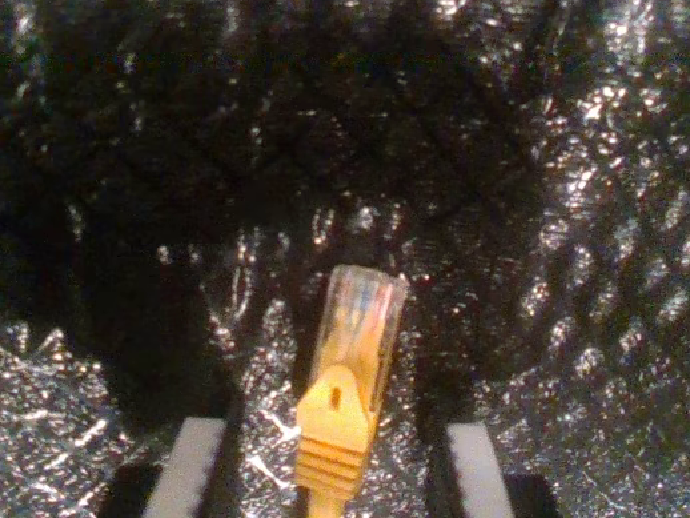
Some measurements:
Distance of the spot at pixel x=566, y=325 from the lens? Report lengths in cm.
I'd estimate 13.8 cm.

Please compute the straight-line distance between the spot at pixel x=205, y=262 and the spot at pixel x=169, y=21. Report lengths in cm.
Roughly 3.6 cm in a straight line.

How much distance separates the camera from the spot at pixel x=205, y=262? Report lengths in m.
Looks like 0.120 m.

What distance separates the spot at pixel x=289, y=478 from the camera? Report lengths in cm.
About 14.5 cm from the camera.

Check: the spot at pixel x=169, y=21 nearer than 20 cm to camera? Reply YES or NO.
YES.

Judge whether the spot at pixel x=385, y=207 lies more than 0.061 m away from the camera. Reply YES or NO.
YES.

